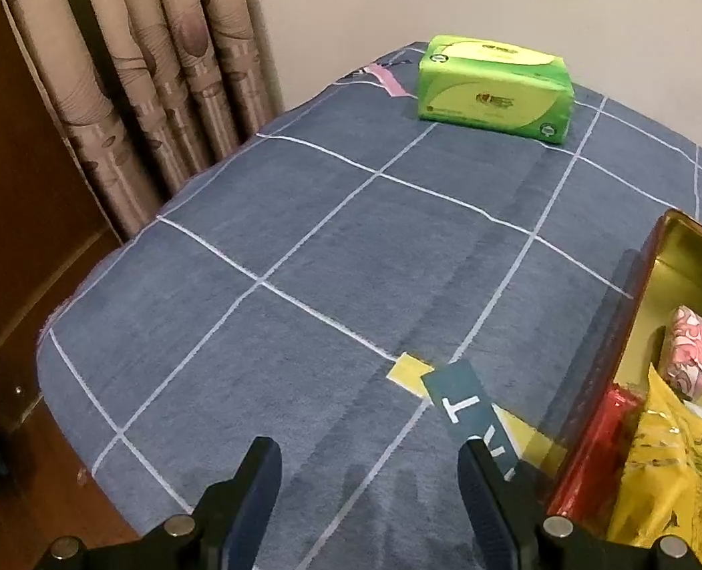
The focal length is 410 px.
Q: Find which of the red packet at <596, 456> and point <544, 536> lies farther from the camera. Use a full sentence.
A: Measured from the camera, the farther of the red packet at <596, 456> and point <544, 536> is the red packet at <596, 456>.
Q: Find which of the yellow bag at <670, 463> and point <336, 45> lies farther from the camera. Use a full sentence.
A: Measured from the camera, the farther of the yellow bag at <670, 463> and point <336, 45> is point <336, 45>.
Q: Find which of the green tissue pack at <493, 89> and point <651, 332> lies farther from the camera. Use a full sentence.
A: Measured from the camera, the farther of the green tissue pack at <493, 89> and point <651, 332> is the green tissue pack at <493, 89>.
